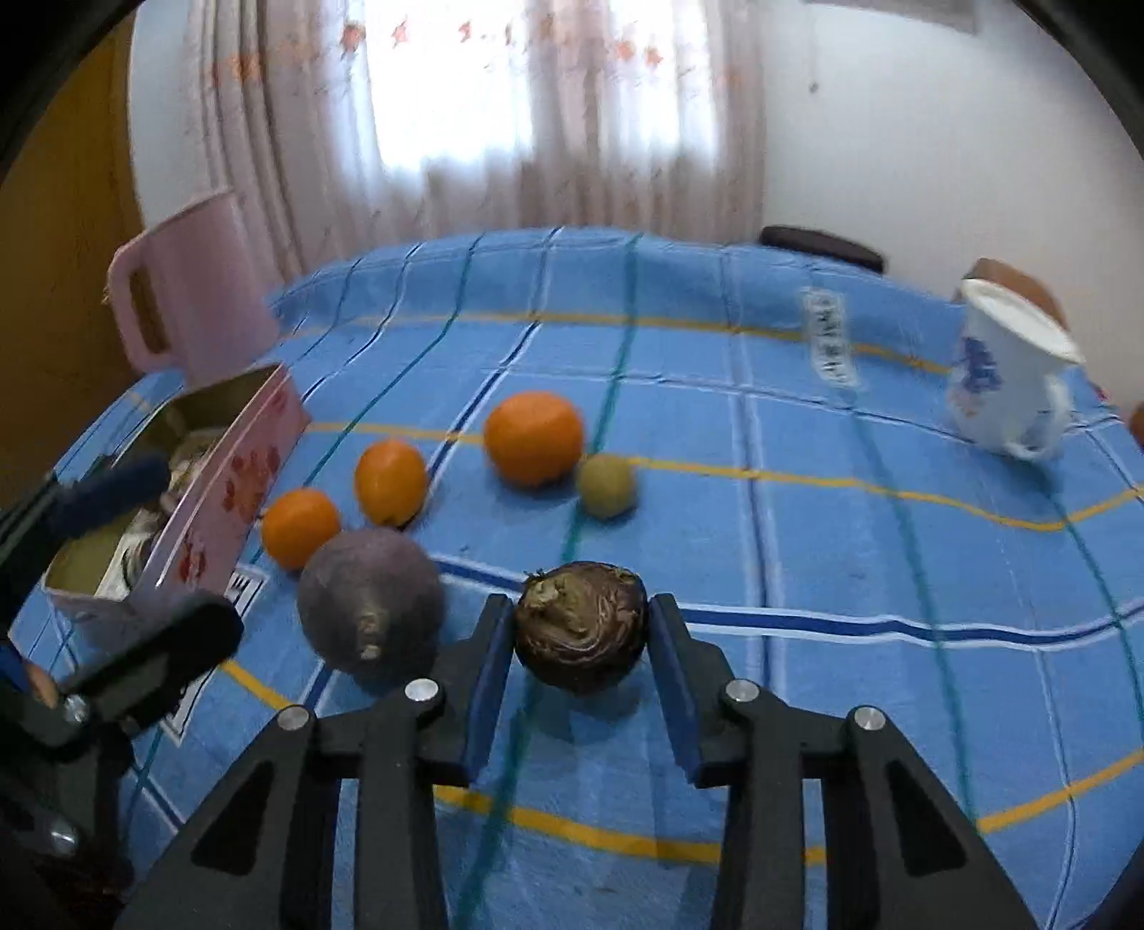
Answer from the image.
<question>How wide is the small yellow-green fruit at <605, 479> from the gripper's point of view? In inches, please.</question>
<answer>0.9 in</answer>
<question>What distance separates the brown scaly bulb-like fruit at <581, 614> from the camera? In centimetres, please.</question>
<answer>11.0 cm</answer>
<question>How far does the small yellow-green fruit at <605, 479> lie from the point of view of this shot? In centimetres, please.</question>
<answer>17.8 cm</answer>
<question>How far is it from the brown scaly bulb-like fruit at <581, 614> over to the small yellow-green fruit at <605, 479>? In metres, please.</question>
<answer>0.078 m</answer>
